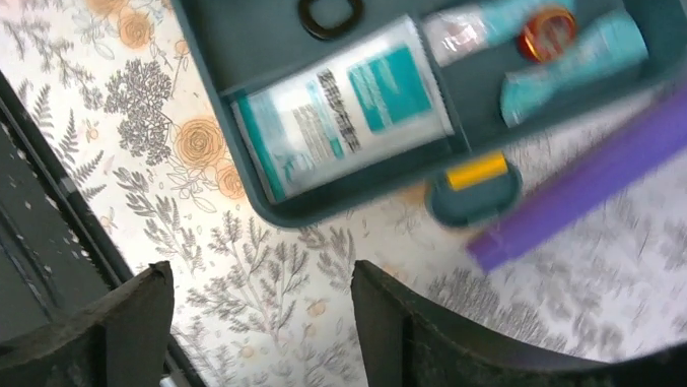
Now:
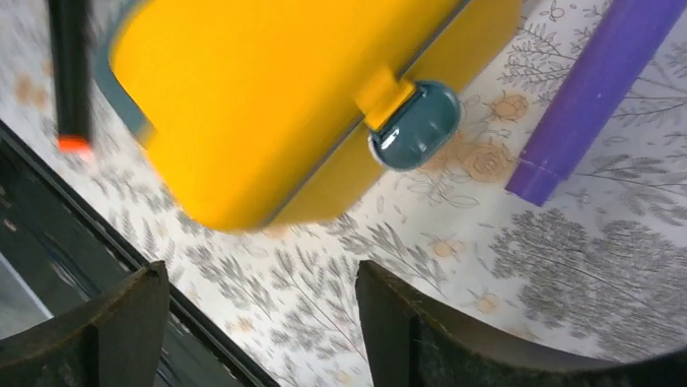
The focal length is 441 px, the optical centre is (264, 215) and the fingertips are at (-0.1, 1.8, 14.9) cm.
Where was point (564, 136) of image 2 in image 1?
[533, 230]
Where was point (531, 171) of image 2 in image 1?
[495, 244]
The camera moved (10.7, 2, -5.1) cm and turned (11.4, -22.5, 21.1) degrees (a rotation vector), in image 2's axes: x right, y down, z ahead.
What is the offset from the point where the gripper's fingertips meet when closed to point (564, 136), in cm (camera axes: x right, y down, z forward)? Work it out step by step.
Match in image 1: (533, 230)
Lens distortion: small
With the camera's turn undone = (533, 230) rotated by (-11.4, 22.5, -21.1) degrees = (864, 160)
Disparity in x = 864 - 564 = 300 px
Pixels from centre = 864 - 264 = 600 px
Depth = (focal length × move right - pixels from centre × move ahead) / disparity = (441 × 10.7 - 600 × (-5.1)) / 300 = (4718.7 - (-3060)) / 300 = 7778.7 / 300 = 25.9 cm
Right of the camera ≈ 17.9 cm
Down from the camera ≈ -4.7 cm
From the fingertips = (right, down, depth) - fingertips = (17.9, -4.7, 25.9) - (-0.1, 1.8, 14.9) = (18.0, -6.5, 11.0) cm
Is that point where the fingertips would close? no
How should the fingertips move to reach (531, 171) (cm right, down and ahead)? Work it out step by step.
Match in image 1: (495, 244)
Lens distortion: small
With the camera's turn undone = (495, 244) rotated by (-11.4, 22.5, -21.1) degrees = (807, 200)
Disparity in x = 807 - 531 = 276 px
Pixels from centre = 807 - 264 = 543 px
Depth = (focal length × move right - pixels from centre × move ahead) / disparity = (441 × 10.7 - 543 × (-5.1)) / 276 = (4718.7 - (-2769.3)) / 276 = 7488 / 276 = 27.1 cm
Right of the camera ≈ 16.6 cm
Down from the camera ≈ -2.7 cm
From the fingertips = (right, down, depth) - fingertips = (16.6, -2.7, 27.1) - (-0.1, 1.8, 14.9) = (16.7, -4.5, 12.2) cm
Is that point where the fingertips would close? no
